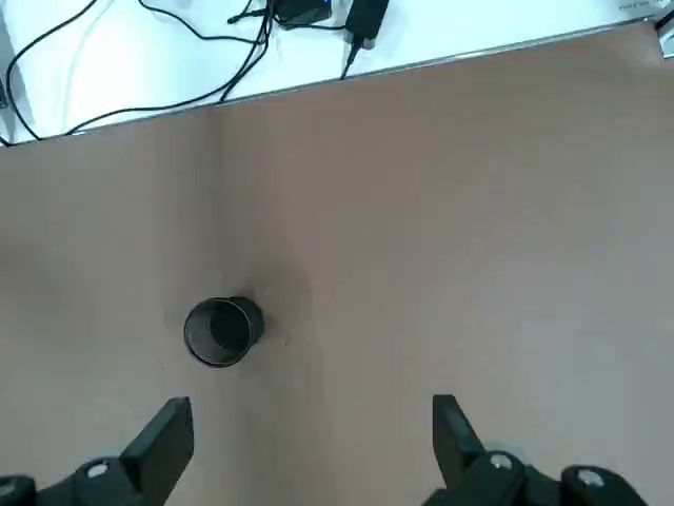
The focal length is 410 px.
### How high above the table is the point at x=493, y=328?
~0 mm

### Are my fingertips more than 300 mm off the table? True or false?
true

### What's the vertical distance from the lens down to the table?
~618 mm

